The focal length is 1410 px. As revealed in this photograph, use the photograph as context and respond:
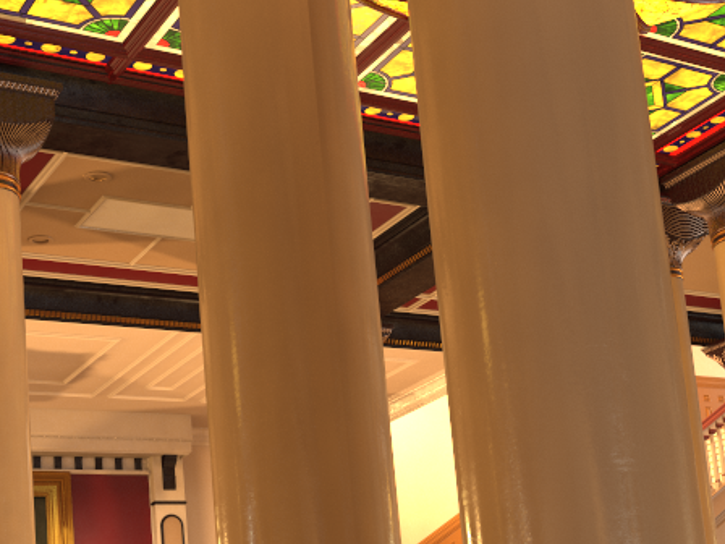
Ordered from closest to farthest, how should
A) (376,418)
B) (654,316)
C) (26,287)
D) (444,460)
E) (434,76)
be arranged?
(654,316), (434,76), (376,418), (26,287), (444,460)

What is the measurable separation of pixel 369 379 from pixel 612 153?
0.85 meters

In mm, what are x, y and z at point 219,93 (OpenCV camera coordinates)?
(-273, -337, 2862)

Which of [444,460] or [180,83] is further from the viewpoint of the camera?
[444,460]

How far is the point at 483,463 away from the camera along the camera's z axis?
193cm

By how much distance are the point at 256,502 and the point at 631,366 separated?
92 cm

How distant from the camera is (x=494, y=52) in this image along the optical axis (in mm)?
2069

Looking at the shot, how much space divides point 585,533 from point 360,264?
1.08m

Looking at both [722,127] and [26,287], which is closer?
[722,127]

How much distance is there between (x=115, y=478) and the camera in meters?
16.2

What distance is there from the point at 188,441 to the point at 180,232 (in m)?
5.92

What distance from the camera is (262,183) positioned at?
277 cm

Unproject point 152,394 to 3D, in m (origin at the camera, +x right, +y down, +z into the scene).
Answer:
(-2.21, 1.33, 15.49)

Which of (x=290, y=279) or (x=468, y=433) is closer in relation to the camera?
(x=468, y=433)

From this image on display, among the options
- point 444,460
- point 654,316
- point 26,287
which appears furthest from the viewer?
point 444,460

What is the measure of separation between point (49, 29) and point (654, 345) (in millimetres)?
6544

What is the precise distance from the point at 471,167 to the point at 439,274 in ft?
0.54

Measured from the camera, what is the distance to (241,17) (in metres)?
2.89

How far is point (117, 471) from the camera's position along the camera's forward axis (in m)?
16.2

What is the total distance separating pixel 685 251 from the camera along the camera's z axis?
10215 millimetres

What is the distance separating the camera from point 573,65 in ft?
6.72

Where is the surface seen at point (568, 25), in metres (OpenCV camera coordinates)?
(0.29, -0.35, 2.07)

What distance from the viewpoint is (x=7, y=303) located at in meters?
7.55
